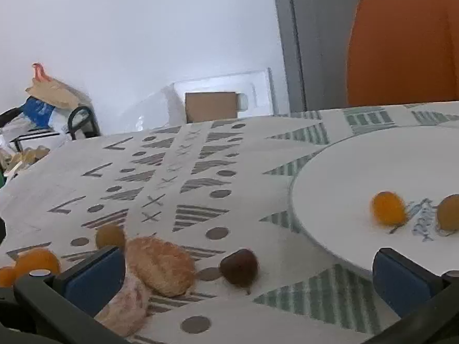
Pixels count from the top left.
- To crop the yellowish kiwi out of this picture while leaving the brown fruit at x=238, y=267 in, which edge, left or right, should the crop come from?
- Right.
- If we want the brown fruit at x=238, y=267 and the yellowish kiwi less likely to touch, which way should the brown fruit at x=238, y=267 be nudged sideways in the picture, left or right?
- Left.
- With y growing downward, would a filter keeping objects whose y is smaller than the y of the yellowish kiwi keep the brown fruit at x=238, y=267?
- No.
